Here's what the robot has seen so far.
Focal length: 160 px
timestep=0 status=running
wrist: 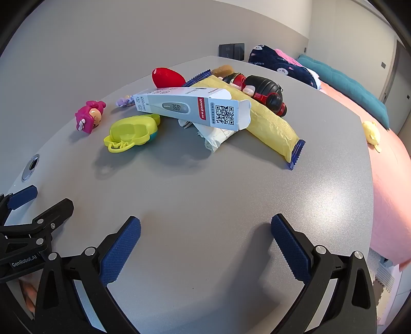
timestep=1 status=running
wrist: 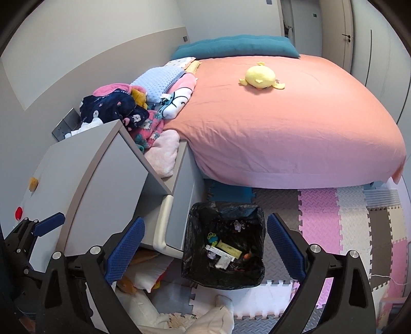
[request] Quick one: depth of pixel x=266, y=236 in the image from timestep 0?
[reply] 0.102 meters.
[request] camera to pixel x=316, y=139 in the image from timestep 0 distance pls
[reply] 0.166 meters.
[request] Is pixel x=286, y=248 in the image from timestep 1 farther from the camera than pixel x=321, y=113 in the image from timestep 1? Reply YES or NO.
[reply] NO.
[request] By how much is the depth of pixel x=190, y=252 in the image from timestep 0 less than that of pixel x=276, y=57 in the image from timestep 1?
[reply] 1.050 meters.
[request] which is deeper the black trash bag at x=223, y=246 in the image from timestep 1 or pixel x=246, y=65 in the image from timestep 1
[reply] Pixel x=246, y=65 in the image from timestep 1.
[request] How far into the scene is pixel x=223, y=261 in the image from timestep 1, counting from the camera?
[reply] 0.699 meters.
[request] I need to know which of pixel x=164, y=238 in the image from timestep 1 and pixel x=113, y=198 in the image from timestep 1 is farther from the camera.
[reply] Pixel x=164, y=238 in the image from timestep 1.
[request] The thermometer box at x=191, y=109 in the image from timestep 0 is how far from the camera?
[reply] 0.133 meters.
